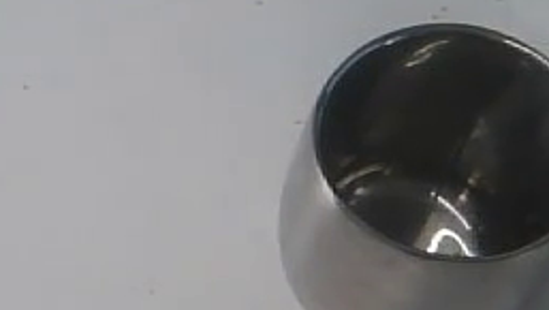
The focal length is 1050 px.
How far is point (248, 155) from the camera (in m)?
0.341
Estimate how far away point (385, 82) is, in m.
0.275
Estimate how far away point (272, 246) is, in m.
0.326
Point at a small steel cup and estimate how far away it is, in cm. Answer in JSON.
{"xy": [445, 174], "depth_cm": 30.7}
